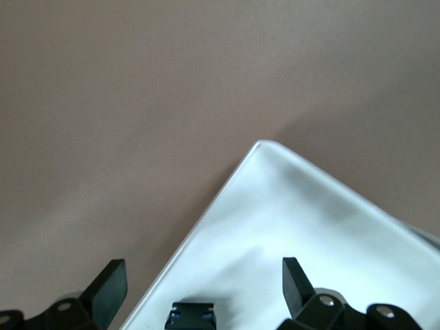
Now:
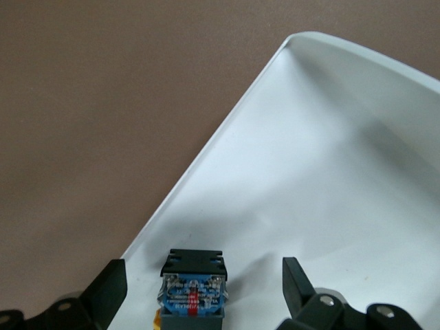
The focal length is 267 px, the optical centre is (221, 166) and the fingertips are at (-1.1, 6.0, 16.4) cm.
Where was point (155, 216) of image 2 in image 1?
[158, 278]
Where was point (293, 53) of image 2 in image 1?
[263, 152]
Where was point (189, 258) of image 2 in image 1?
[187, 313]
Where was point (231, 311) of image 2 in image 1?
out of view
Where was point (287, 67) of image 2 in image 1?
[259, 162]
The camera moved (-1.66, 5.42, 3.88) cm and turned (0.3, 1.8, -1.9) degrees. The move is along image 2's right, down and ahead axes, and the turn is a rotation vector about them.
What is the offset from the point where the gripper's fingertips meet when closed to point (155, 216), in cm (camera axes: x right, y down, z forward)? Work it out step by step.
In image 1: (158, 278)
Lens distortion: small
Without the rotation = (158, 278) rotated by (-0.3, -1.8, 1.9) degrees = (145, 278)
Parallax in y = 278 − 216 = 62 px
Pixels from centre = 278 − 166 = 112 px
Depth = (focal length × move down − pixels from centre × move ahead) ÷ parallax = (267 × 5.42 − 112 × 3.88) ÷ 62 = (1447.14 − 434.56) ÷ 62 = 1012.58 ÷ 62 = 16.3 cm
Right of the camera = (x − centre x) × depth ÷ focal length = (155 − 221) × 16.3 ÷ 267 = -4.0 cm
Down from the camera = (y − centre y) × depth ÷ focal length = (216 − 166) × 16.3 ÷ 267 = 3.1 cm
Offset = (right, down, depth) − fingertips = (-4.0, 3.1, 16.3) − (-1.1, 6.0, 16.4) = (-2.9, -2.9, -0.1) cm
Would closing now pinch that exact spot? no
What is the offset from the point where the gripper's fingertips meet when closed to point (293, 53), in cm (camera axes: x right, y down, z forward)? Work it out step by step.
In image 1: (263, 152)
Lens distortion: small
Without the rotation = (263, 152) rotated by (-0.3, -1.8, 1.9) degrees = (255, 155)
Parallax in y = 155 − 53 = 102 px
Pixels from centre = 155 − 166 = -11 px
Depth = (focal length × move down − pixels from centre × move ahead) ÷ parallax = (267 × 5.42 − (-11) × 3.88) ÷ 102 = (1447.14 − (-42.68)) ÷ 102 = 1489.82 ÷ 102 = 14.6 cm
Right of the camera = (x − centre x) × depth ÷ focal length = (293 − 221) × 14.6 ÷ 267 = 3.9 cm
Down from the camera = (y − centre y) × depth ÷ focal length = (53 − 166) × 14.6 ÷ 267 = -6.2 cm
Offset = (right, down, depth) − fingertips = (3.9, -6.2, 14.6) − (-1.1, 6.0, 16.4) = (5.0, -12.2, -1.8) cm
Would closing now pinch that exact spot? no
